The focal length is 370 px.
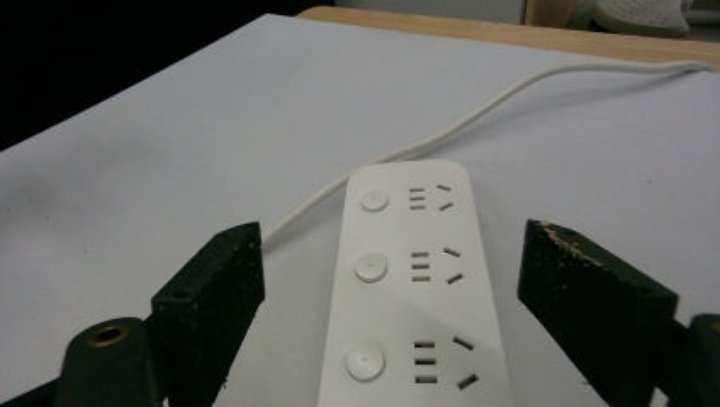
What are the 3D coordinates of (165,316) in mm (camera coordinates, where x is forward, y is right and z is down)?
(64, -34, 20)

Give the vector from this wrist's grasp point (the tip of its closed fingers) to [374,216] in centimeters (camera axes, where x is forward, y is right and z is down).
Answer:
(7.5, -0.1, 0.0)

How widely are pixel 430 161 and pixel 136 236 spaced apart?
0.666 ft

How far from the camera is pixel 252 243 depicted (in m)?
0.092

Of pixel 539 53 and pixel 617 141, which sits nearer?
pixel 617 141

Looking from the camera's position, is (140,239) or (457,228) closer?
(457,228)

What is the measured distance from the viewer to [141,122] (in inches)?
14.49

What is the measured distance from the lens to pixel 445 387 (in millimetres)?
128

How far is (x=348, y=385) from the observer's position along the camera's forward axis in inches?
5.26

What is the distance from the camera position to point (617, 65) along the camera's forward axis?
27.8cm

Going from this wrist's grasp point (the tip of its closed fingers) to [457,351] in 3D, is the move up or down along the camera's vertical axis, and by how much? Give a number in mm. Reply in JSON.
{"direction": "down", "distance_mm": 48}

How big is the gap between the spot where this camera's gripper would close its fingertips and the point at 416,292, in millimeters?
55

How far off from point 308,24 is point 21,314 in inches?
16.52

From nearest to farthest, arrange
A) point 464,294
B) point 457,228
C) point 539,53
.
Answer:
point 464,294, point 457,228, point 539,53

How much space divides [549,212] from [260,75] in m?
0.320

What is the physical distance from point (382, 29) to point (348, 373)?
39.5 cm

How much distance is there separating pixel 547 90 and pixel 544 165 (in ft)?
0.294

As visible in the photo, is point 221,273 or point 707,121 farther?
point 707,121

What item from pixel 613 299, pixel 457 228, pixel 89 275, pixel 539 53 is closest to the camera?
pixel 613 299

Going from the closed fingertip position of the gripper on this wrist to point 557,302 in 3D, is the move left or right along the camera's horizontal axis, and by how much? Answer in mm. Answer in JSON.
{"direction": "right", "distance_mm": 37}

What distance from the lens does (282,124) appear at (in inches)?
12.58

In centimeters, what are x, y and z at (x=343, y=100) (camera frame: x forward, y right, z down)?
(33.1, -1.4, -9.2)

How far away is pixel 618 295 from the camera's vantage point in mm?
69

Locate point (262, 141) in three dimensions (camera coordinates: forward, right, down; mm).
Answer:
(307, -81, -51)

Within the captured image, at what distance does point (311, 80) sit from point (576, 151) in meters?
0.247

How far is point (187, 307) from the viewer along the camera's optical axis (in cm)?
6.4

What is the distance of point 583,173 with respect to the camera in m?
0.224
